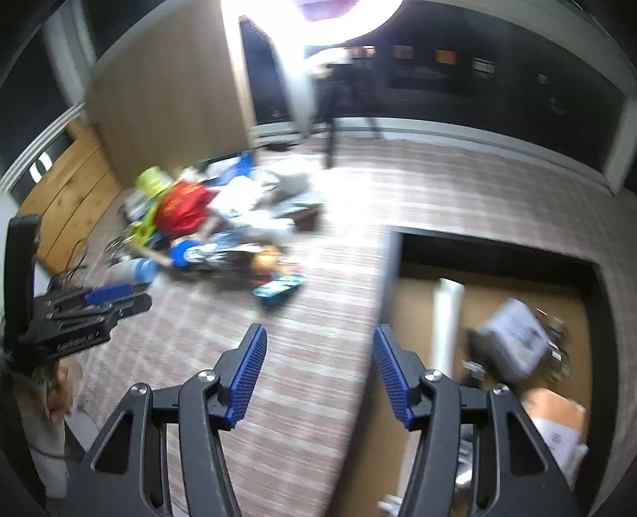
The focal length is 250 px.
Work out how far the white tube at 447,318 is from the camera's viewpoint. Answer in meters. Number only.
0.204

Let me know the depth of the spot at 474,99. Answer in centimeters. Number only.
34.9

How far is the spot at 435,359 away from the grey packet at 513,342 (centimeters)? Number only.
7.8

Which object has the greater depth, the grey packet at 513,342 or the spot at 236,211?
spot at 236,211

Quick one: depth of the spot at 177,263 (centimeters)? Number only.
30.5

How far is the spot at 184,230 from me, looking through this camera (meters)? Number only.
0.335

